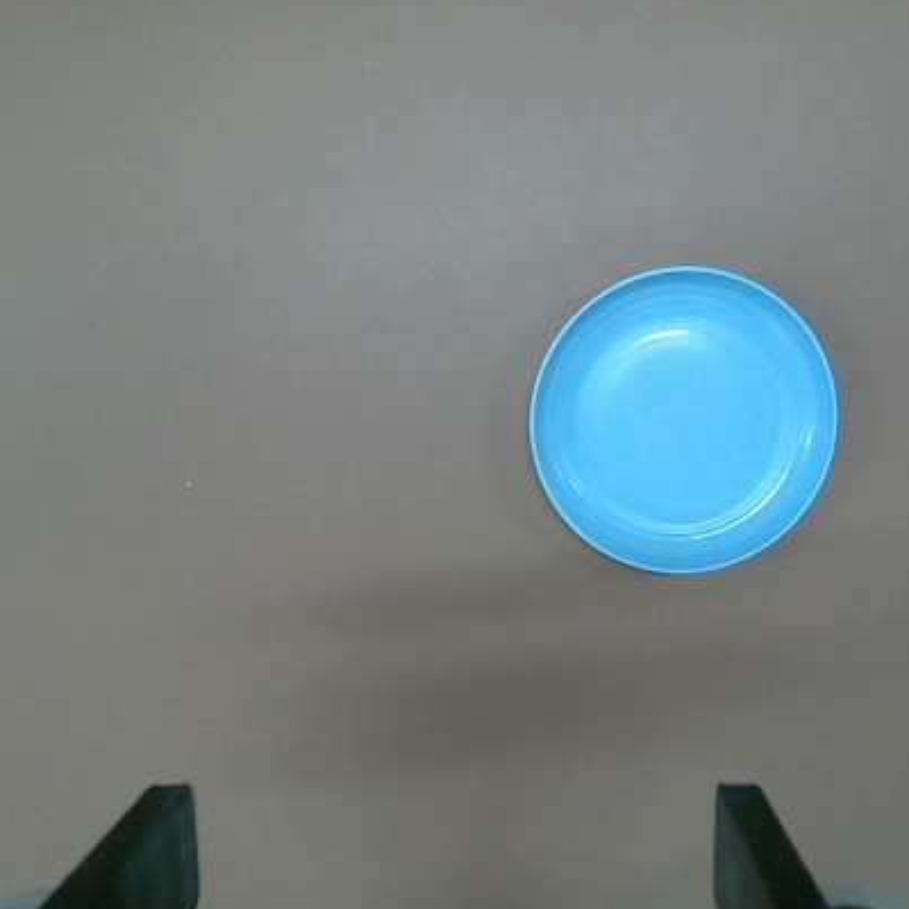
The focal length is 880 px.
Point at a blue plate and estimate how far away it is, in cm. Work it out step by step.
Location: (685, 417)
Edges: (574, 529), (791, 312)
Apparent size = √((791 - 574)² + (529 - 312)²) = 307 px
Real size ≈ 19.6 cm
Distance = focal length · real size / apparent size = 880 · 19.6 / 307 = 56.2 cm
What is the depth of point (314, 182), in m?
0.573
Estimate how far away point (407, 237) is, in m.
0.577
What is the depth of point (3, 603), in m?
0.615
